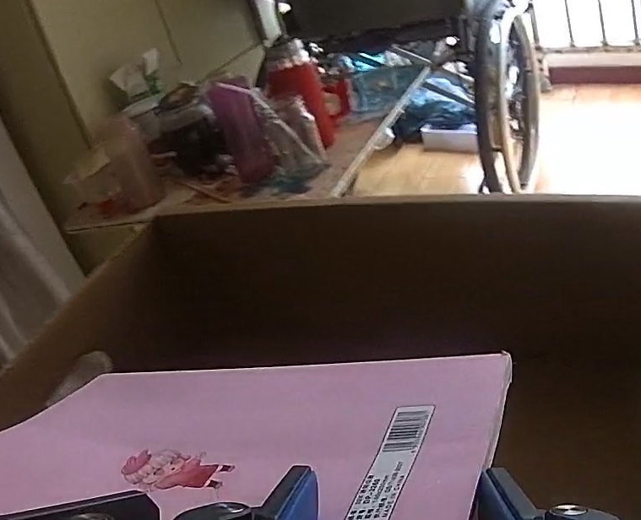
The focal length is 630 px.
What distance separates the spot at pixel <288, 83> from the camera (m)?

0.931 m

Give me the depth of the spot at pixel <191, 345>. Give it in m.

0.488 m

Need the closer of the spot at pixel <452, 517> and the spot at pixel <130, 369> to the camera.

the spot at pixel <452, 517>

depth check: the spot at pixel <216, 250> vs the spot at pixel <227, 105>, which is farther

the spot at pixel <227, 105>

